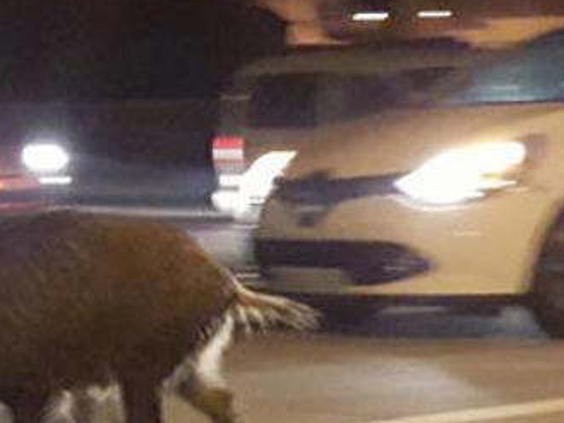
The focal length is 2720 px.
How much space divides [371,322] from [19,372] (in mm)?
5675

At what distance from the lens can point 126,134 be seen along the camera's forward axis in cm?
4335

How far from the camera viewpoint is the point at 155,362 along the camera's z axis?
965 cm

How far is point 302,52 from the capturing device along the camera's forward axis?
23.7 meters

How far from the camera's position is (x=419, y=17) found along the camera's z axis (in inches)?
1724

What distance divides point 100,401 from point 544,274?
14.0ft

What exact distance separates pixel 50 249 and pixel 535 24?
32.1 meters

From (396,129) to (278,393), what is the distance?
7.79 feet

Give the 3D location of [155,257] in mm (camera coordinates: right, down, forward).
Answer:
(-451, 165, 9668)

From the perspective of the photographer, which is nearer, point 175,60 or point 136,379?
point 136,379

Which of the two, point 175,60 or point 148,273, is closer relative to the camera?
point 148,273

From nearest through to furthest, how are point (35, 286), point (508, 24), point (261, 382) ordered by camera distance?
point (35, 286)
point (261, 382)
point (508, 24)

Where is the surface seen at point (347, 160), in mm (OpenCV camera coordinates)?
(338, -267, 14188)

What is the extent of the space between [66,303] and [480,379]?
3.69 meters

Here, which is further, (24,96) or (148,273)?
(24,96)

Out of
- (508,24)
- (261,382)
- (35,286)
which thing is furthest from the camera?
(508,24)

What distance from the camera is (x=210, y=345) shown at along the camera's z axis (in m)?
9.78

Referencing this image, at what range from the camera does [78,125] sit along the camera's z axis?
4251 centimetres

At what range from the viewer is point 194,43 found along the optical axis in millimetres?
48259

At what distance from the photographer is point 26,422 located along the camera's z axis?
9.62m

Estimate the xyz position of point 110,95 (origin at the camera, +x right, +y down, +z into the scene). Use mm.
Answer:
(-2994, -2038, 47498)

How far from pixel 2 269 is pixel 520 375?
3961mm

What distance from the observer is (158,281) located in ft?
31.5
